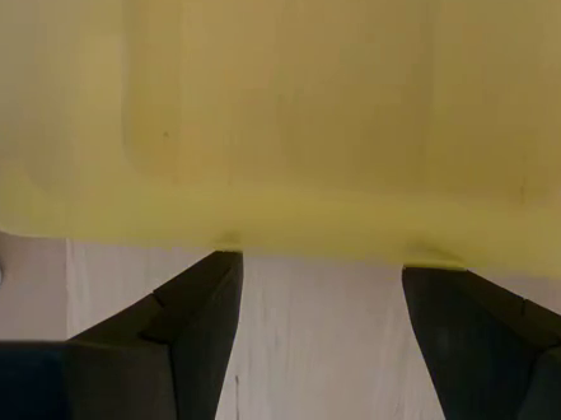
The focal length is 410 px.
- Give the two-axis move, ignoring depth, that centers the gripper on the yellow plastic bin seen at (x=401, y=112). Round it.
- right 3 centimetres / up 3 centimetres
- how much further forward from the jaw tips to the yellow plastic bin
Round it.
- roughly 5 centimetres
